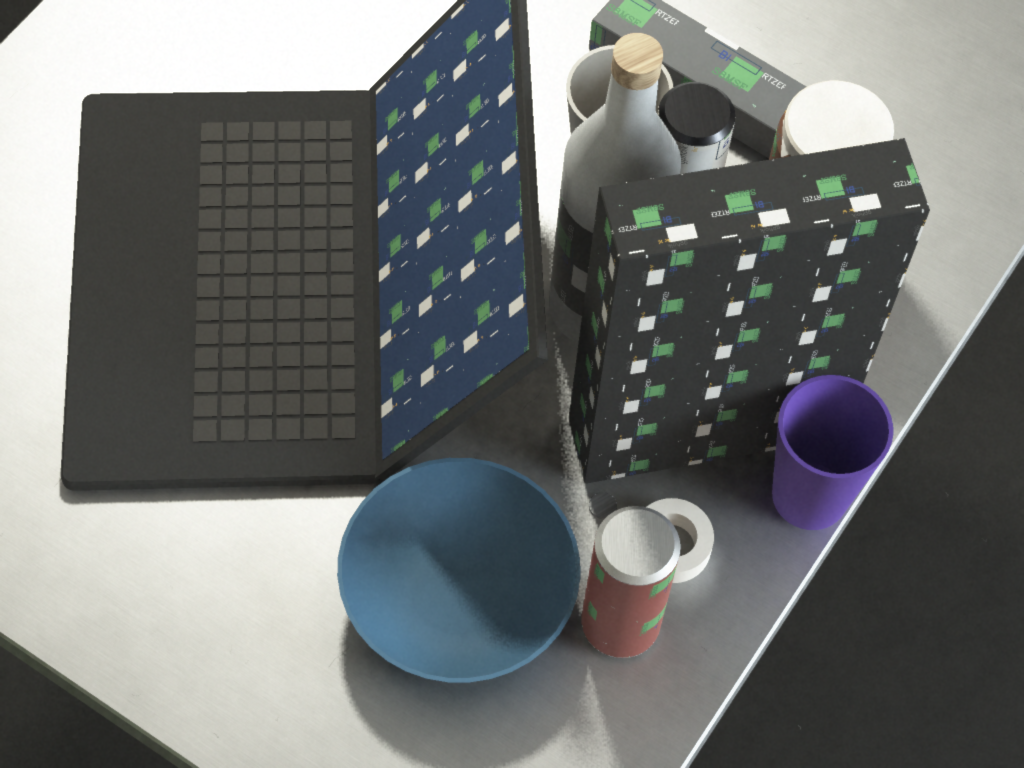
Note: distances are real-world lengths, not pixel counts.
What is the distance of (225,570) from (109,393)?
6.04 inches

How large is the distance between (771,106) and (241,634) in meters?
0.551

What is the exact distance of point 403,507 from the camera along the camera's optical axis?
58.35 inches

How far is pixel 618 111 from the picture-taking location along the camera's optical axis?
1351 mm

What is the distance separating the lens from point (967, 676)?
2.291 m

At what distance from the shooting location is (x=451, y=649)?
1453 millimetres

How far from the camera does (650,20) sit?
1658 mm

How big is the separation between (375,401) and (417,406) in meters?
0.063

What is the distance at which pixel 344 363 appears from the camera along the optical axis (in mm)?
1540

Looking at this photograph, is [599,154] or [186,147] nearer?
[599,154]

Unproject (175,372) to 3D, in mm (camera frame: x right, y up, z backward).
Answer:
(-234, 8, -1533)

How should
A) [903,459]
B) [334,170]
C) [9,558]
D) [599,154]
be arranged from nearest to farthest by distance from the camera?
[599,154]
[9,558]
[334,170]
[903,459]

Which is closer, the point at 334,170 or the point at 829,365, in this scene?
the point at 829,365

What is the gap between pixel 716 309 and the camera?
1.330 metres

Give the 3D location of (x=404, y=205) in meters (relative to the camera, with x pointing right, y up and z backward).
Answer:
(-0.076, 0.126, -1.556)

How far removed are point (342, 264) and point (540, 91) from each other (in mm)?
218

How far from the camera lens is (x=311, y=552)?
1486mm
